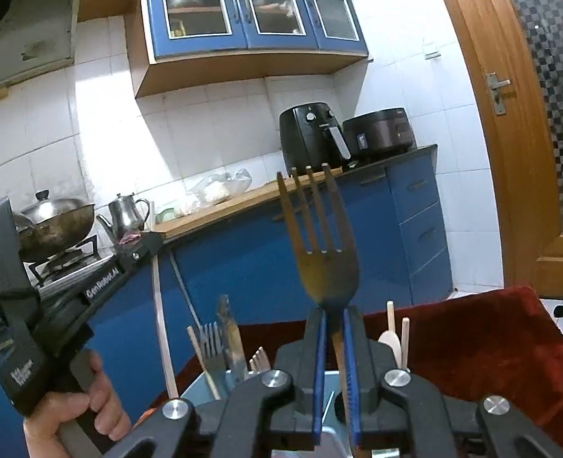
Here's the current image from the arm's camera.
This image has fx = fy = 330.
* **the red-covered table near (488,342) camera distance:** 318 mm
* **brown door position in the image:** (551,78)
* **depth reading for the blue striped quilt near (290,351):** Can't see any blue striped quilt
